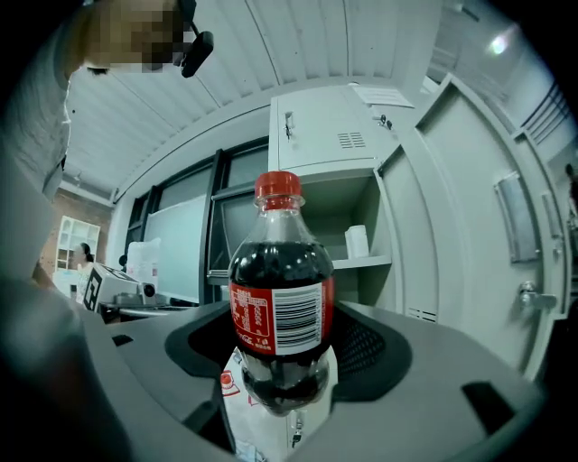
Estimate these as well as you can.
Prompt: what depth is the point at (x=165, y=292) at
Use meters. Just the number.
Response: 1.314

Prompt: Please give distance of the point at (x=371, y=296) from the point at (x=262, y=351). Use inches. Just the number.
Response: 18.7

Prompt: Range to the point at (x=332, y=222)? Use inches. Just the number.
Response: 25.4

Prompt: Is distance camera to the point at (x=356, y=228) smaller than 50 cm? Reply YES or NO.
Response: YES

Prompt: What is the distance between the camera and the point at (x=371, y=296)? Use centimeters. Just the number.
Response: 39.7

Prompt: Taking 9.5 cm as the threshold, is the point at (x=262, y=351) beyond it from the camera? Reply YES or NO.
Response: NO

